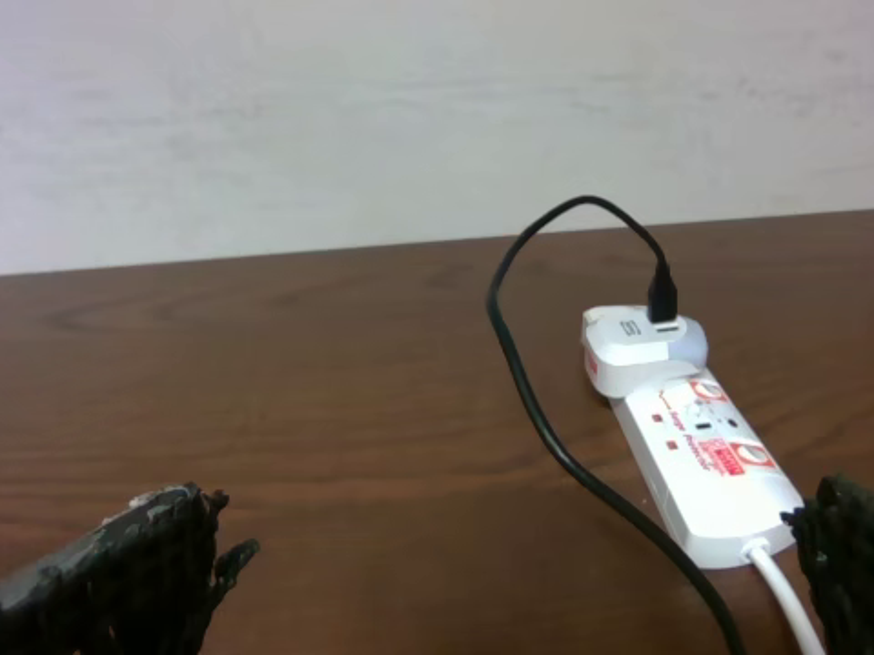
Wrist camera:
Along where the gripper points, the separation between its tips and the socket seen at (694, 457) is 17.0 centimetres.
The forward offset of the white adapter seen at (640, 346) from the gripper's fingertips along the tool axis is 23.1 centimetres.
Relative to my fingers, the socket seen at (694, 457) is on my right.
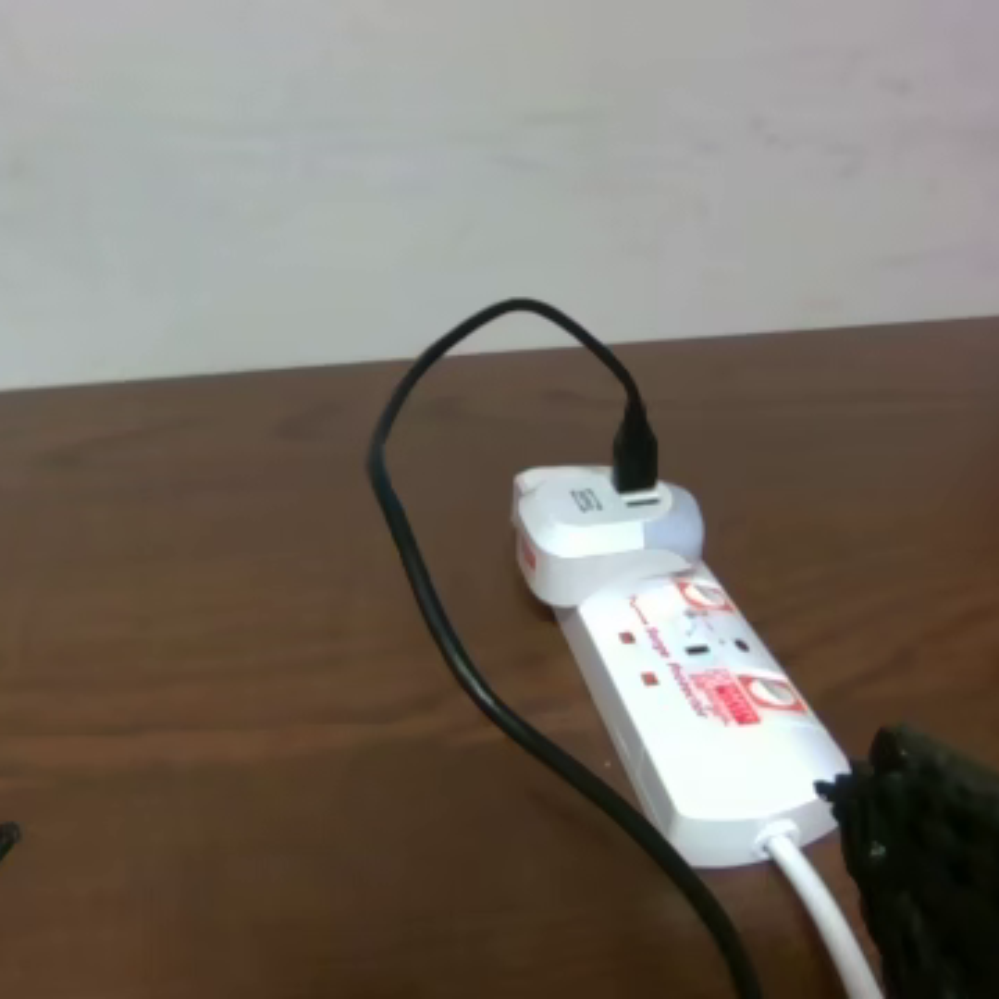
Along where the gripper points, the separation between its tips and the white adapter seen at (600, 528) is 23.2 centimetres.
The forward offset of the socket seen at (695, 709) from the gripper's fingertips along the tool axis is 16.5 centimetres.
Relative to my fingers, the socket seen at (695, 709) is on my right.
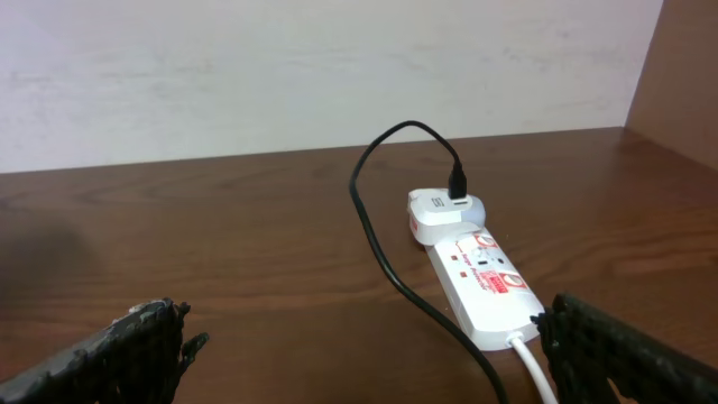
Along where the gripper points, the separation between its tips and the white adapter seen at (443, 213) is 23.1 centimetres.
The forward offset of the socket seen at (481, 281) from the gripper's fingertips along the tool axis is 17.0 centimetres.
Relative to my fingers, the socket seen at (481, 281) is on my right.
